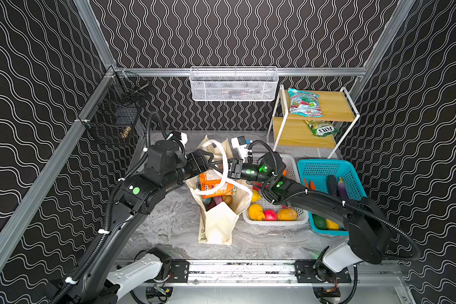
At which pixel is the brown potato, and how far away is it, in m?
(228, 199), 0.857 m
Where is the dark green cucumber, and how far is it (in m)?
(331, 179), 0.976 m
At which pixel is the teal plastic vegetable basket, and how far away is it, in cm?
(313, 174), 101.1 cm
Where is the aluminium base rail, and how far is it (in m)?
(249, 272), 0.771 m
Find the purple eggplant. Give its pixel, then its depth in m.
(341, 185), 0.957 m
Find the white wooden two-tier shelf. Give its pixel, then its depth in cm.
(312, 132), 99.2 cm
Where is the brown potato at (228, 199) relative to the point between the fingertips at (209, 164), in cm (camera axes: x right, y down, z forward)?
6.4, 15.9, 19.7
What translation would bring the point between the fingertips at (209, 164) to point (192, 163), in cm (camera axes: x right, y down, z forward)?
-3.9, -1.1, -10.0
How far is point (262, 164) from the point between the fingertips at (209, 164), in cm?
17.9
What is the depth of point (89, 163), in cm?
79.8
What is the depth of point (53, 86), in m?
0.62
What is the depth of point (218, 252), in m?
0.81
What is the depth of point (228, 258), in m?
0.80
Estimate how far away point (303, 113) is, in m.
0.81
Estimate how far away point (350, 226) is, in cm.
43.7
